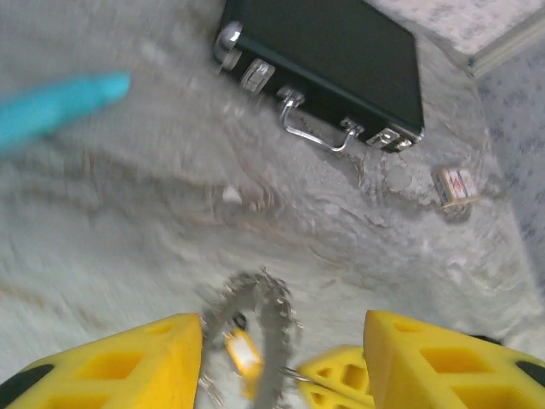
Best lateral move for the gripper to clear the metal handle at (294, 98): left.
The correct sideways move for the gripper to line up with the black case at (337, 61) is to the right.
